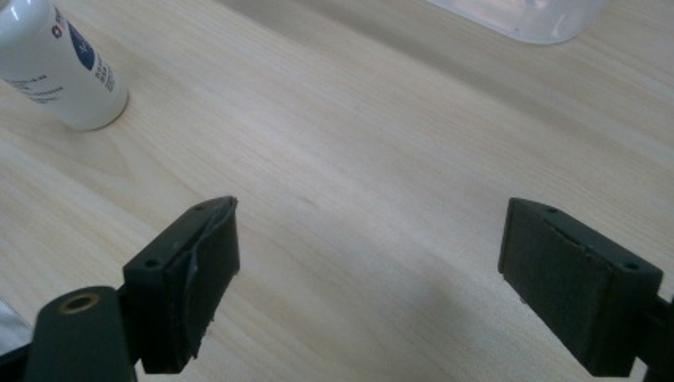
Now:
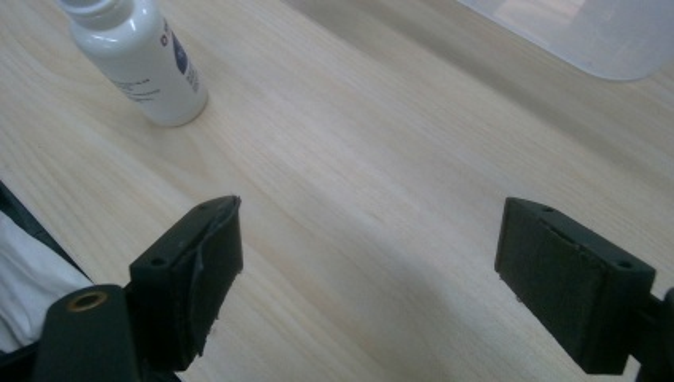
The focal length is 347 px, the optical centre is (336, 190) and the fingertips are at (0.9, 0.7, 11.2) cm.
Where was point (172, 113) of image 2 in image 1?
[86, 115]
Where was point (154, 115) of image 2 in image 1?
[67, 118]
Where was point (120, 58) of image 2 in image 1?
[5, 51]
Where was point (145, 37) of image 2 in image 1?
[31, 27]
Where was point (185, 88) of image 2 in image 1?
[96, 86]
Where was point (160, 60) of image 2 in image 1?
[55, 54]
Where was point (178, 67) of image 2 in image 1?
[82, 62]
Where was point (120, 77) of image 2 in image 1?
[12, 74]
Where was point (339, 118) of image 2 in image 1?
[267, 106]
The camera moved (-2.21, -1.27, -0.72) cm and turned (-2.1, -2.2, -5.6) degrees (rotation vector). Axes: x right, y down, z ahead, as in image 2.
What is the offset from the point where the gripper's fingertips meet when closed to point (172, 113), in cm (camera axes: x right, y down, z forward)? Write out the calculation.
Match in image 1: (86, 115)
Lens distortion: small
Corrected for the turn = (86, 115) rotated by (2.1, 2.2, 5.6) degrees = (112, 81)
Disparity in x = 112 - 172 = -60 px
Pixels from centre = 112 - 336 = -224 px
Depth = (focal length * move right - pixels from centre * move ahead) / disparity = (347 * (-2.21) - (-224) * (-0.72)) / (-60) = (-766.87 - 161.28) / (-60) = -928.15 / (-60) = 15.5 cm
Right of the camera = (x - centre x) * depth / focal length = (172 - 336) * 15.5 / 347 = -7.3 cm
Down from the camera = (y - centre y) * depth / focal length = (113 - 190) * 15.5 / 347 = -3.4 cm
Offset = (right, down, depth) - fingertips = (-7.3, -3.4, 15.5) - (0.9, 0.7, 11.2) = (-8.2, -4.1, 4.3) cm
Between the fingers? no
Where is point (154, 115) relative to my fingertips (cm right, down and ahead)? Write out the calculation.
Match in image 1: (67, 118)
Lens distortion: small
Corrected for the turn = (67, 118) rotated by (2.1, 2.2, 5.6) degrees = (94, 82)
Disparity in x = 94 - 154 = -60 px
Pixels from centre = 94 - 336 = -242 px
Depth = (focal length * move right - pixels from centre * move ahead) / disparity = (347 * (-2.21) - (-242) * (-0.72)) / (-60) = (-766.87 - 174.24) / (-60) = -941.11 / (-60) = 15.7 cm
Right of the camera = (x - centre x) * depth / focal length = (154 - 336) * 15.7 / 347 = -8.2 cm
Down from the camera = (y - centre y) * depth / focal length = (115 - 190) * 15.7 / 347 = -3.4 cm
Offset = (right, down, depth) - fingertips = (-8.2, -3.4, 15.7) - (0.9, 0.7, 11.2) = (-9.1, -4.1, 4.5) cm
Between the fingers? no
